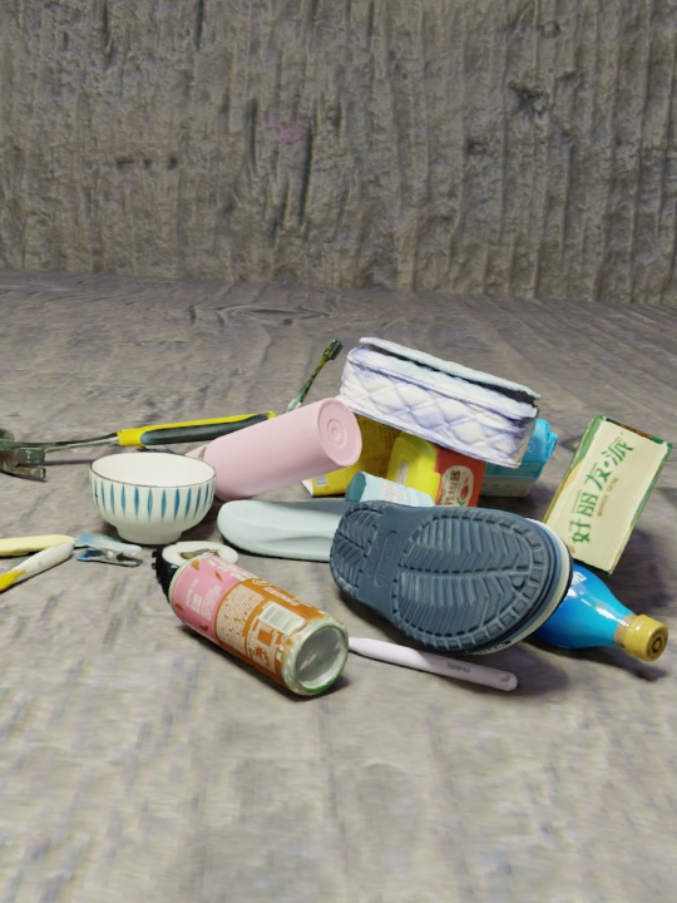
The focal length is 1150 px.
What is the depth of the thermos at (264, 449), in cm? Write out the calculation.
Opposite edges: (215, 474), (359, 426)
Real size across the view ≈ 14.6 cm
Size in the image = √((359 - 215)² + (474 - 426)²) = 152 px
Depth = focal length · real size / size in the image = 1150 · 14.6 / 152 = 110.5 cm
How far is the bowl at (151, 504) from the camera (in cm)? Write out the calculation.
Opposite edges: (92, 494), (214, 494)
Real size across the view ≈ 11.3 cm
Size in the image = 214 - 92 = 122 px
Depth = focal length · real size / size in the image = 1150 · 11.3 / 122 = 106.5 cm
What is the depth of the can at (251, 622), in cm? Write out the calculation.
Opposite edges: (155, 562), (342, 671)
Real size across the view ≈ 15.5 cm
Size in the image = √((342 - 155)² + (671 - 562)²) = 216 px
Depth = focal length · real size / size in the image = 1150 · 15.5 / 216 = 82.5 cm
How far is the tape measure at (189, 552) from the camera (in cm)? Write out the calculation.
Opposite edges: (158, 583), (232, 548)
Real size across the view ≈ 6.7 cm
Size in the image = √((232 - 158)² + (583 - 548)²) = 82 px
Depth = focal length · real size / size in the image = 1150 · 6.7 / 82 = 94.0 cm
